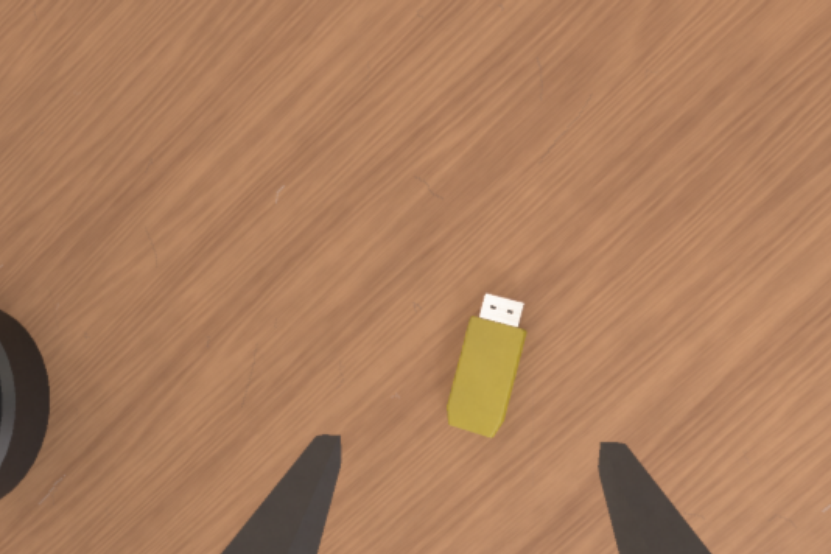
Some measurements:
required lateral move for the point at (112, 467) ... left
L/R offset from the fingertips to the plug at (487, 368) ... right: 6 millimeters
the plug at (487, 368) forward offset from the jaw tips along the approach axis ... 90 millimeters
